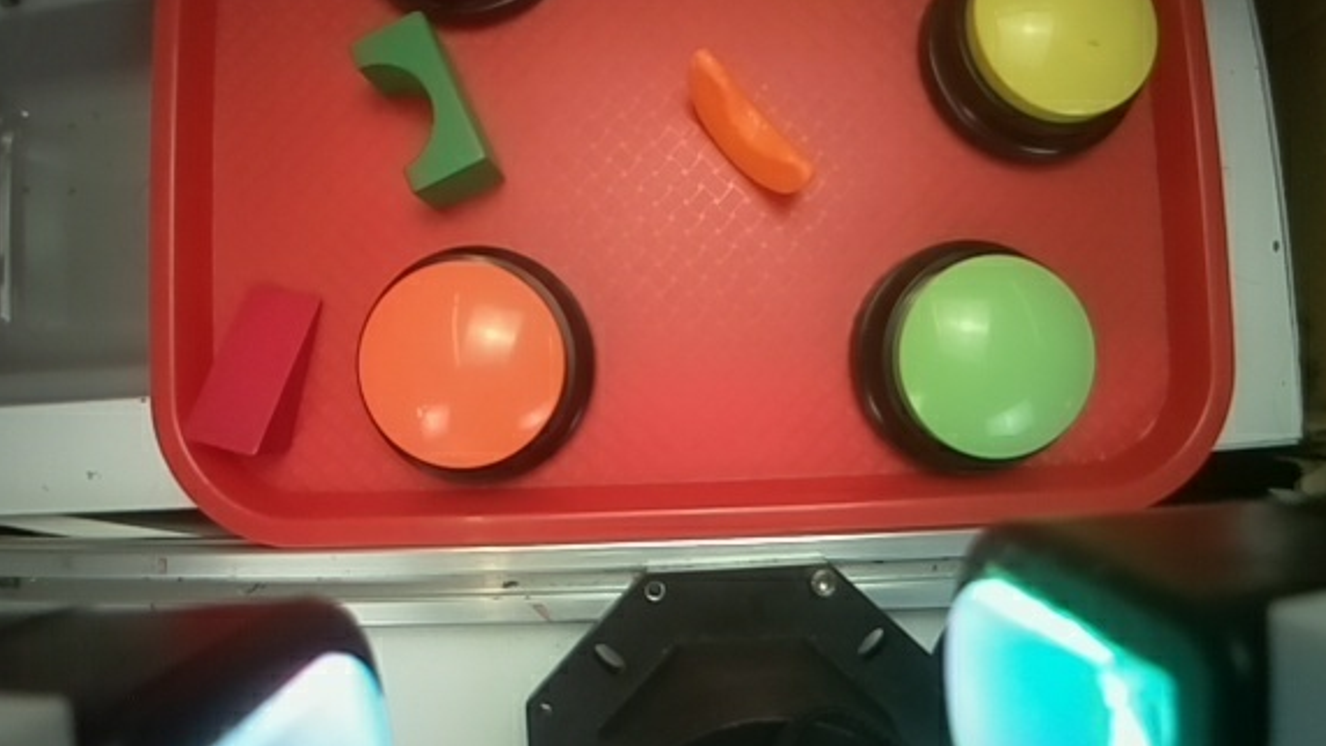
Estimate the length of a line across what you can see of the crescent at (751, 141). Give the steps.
Real size ≈ 6.2 cm
Endpoints: (689, 73), (798, 193)
Size in pixels = √((798 − 689)² + (193 − 73)²) = 162 px
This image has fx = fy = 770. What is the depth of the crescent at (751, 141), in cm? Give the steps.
Distance from the camera = focal length × real size ÷ size in pixels = 770 × 6.2 ÷ 162 = 29.5 cm
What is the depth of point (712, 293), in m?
0.296
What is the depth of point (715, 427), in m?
0.293
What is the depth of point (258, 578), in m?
0.292
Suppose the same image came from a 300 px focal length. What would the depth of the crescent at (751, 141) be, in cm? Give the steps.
Distance from the camera = focal length × real size ÷ size in pixels = 300 × 6.2 ÷ 162 = 11.5 cm
